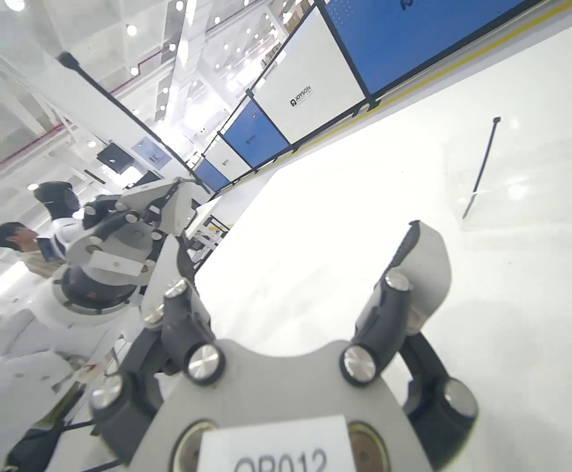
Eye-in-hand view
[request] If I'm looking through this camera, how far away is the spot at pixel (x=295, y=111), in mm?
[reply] 2221 mm.
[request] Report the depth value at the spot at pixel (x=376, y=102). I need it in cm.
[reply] 178.2 cm.
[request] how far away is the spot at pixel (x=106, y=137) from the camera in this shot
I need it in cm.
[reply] 292.7 cm.
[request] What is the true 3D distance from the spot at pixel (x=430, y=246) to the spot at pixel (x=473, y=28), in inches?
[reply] 74.4 in.
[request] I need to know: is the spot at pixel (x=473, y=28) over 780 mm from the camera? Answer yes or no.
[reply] Yes.
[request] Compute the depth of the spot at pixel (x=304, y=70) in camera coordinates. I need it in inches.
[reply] 72.6 in.
